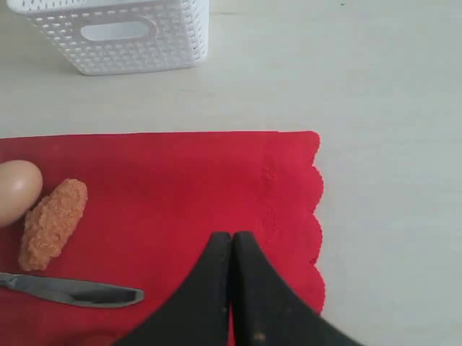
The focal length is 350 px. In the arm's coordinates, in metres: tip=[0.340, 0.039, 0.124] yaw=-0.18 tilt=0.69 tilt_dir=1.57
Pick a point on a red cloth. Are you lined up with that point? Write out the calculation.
Red cloth: pixel (164, 190)
Going straight down, the gripper lands at: (253, 267)
Gap right in the picture ≈ -0.069 m
Gap up in the picture ≈ 0.057 m
Picture right, in the arm's axes = (cos(yaw), sin(yaw)) = (cos(-0.18), sin(-0.18)) = (0.984, -0.179)
Picture up, in the arm's axes = (-sin(yaw), cos(yaw)) = (0.179, 0.984)
Move = gap right × picture right + gap up × picture up = -0.069 × (0.984, -0.179) + 0.057 × (0.179, 0.984) = (-0.058, 0.068) m
Goal = tip + move = (0.340, 0.039) + (-0.058, 0.068) = (0.282, 0.107) m
Distance to move = √((-0.058)² + 0.068²) = 0.089 m
Lined up (within 0.02 m)? 0.089 ≥ 0.02, so no
